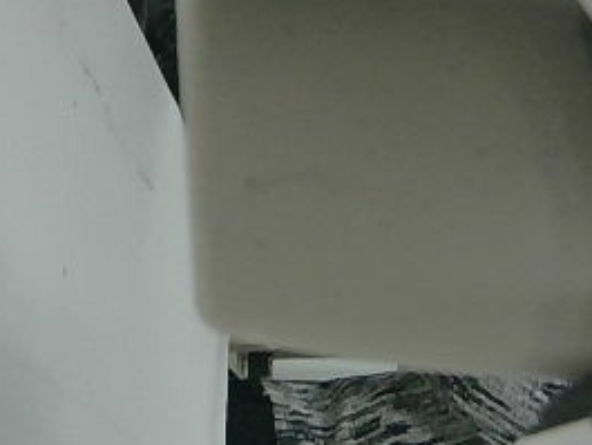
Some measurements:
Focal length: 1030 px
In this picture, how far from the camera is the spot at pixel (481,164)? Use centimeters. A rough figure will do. Measured from the camera, the spot at pixel (481,164) is 11 cm away.
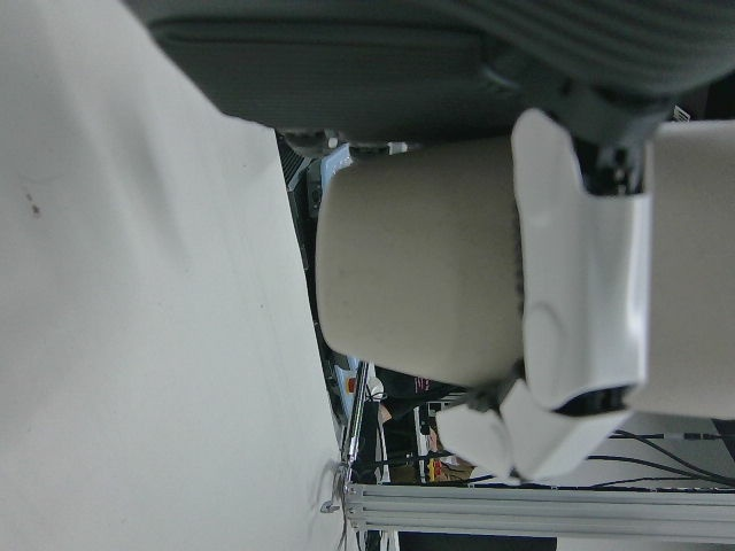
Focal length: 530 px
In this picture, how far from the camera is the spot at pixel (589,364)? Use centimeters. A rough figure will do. Measured from the camera, the spot at pixel (589,364) is 8 cm away.
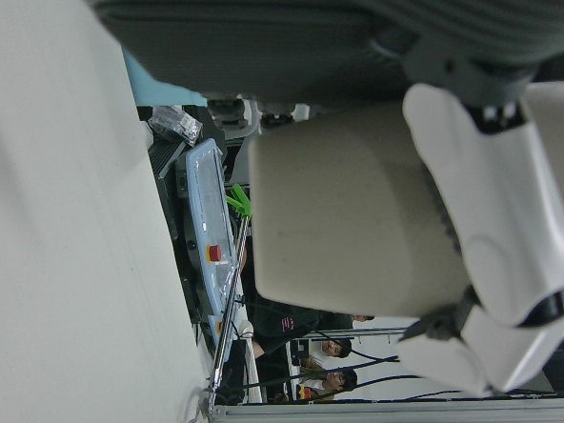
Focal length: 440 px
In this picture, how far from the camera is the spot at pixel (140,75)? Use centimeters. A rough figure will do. Measured from the camera, the spot at pixel (140,75) is 53 cm away.
